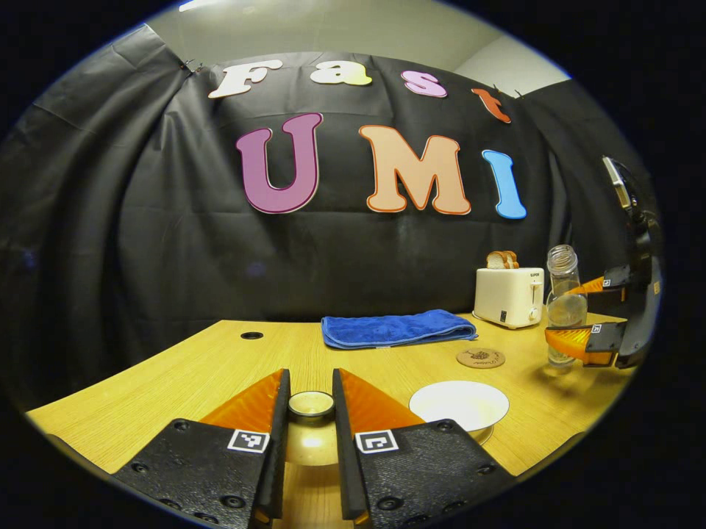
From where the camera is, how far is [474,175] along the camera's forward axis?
631 millimetres

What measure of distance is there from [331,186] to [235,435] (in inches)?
24.33

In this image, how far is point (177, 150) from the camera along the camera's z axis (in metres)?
0.489

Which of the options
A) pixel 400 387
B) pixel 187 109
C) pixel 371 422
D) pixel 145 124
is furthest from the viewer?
pixel 187 109

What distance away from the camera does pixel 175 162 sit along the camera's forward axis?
49.0 centimetres

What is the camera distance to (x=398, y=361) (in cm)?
36.4

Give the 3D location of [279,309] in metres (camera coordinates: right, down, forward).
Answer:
(-0.200, 0.142, 0.611)

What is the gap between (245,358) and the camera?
34.3 cm

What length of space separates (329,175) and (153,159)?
524mm

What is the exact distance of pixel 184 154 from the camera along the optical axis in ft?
1.672

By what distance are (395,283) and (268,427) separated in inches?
23.08

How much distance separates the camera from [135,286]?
41.6 centimetres

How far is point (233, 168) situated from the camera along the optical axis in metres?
0.570

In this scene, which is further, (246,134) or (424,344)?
(246,134)

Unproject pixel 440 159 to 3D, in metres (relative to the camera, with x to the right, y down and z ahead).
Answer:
(0.276, -0.355, 0.613)

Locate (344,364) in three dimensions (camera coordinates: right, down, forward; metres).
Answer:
(-0.008, 0.185, 0.352)

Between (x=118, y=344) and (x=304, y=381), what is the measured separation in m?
0.537

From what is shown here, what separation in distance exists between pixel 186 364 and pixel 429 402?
0.353 meters

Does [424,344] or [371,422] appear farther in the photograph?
[424,344]

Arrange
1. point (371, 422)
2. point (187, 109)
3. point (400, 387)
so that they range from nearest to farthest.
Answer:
point (371, 422)
point (400, 387)
point (187, 109)

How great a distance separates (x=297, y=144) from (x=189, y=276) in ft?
1.660

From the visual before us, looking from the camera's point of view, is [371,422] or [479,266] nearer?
[371,422]

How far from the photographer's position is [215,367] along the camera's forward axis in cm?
28.2
